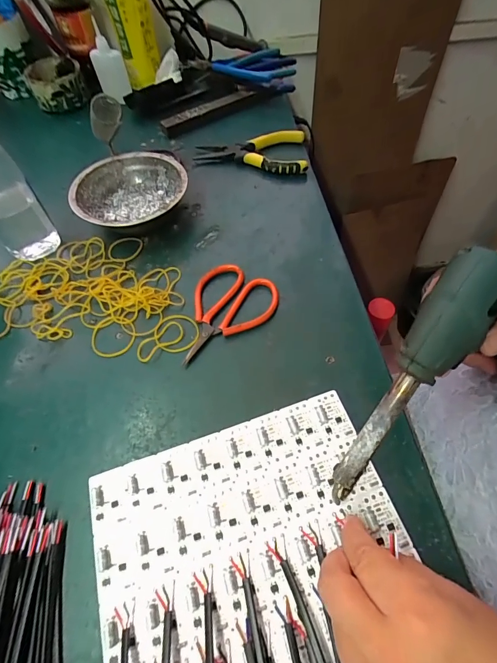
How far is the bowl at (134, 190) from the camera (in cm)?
41.2
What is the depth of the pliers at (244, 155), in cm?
47.2
